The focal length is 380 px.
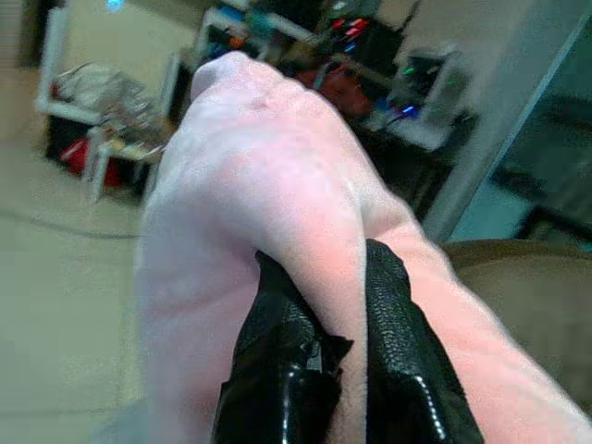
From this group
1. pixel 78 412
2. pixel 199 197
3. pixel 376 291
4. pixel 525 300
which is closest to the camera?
pixel 376 291

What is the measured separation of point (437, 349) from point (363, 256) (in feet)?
0.060

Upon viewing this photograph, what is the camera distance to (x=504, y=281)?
1.705 ft

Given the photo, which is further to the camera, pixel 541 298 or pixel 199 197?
pixel 541 298

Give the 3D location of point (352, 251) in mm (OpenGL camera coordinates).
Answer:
(9, -5, -64)

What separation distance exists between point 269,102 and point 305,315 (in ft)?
0.430

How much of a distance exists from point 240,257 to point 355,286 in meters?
0.040

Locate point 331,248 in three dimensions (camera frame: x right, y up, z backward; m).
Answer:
(0.006, -0.005, -0.063)

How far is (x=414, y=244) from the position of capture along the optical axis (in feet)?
0.450

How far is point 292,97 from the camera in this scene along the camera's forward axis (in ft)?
0.602

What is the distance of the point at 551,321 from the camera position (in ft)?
1.664

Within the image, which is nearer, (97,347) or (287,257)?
(287,257)

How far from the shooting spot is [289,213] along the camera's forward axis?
6.7cm

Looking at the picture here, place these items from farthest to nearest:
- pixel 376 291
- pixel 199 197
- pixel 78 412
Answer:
pixel 78 412
pixel 199 197
pixel 376 291

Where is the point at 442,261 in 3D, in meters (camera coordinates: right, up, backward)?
(0.055, -0.016, -0.145)

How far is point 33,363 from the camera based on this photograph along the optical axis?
32.60 inches

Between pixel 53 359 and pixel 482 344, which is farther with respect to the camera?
pixel 53 359

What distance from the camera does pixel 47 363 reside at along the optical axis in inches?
32.89

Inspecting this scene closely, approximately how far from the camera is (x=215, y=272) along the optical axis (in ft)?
0.341

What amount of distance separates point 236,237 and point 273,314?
3.1cm

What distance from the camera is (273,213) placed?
0.070 m

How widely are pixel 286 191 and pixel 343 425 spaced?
0.040 m

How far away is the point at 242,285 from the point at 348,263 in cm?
4.3
